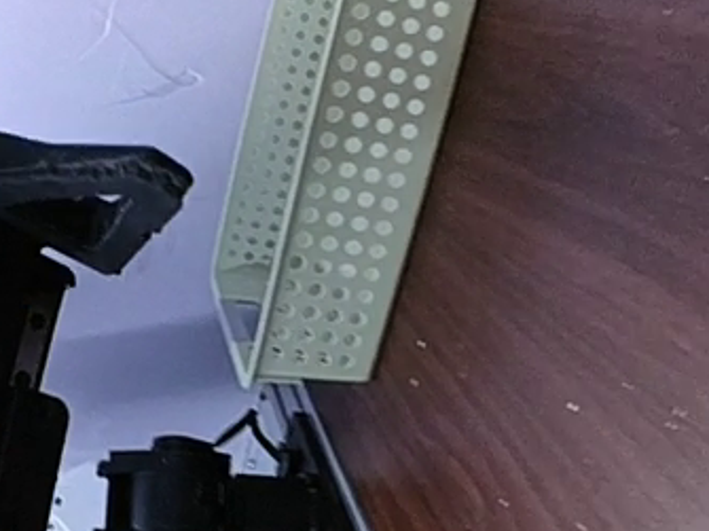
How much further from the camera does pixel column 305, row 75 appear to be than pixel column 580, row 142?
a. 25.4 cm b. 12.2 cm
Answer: a
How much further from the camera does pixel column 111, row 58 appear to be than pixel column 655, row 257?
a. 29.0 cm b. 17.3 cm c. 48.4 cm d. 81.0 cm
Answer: a
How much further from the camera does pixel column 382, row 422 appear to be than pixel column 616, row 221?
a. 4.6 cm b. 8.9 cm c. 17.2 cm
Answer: c
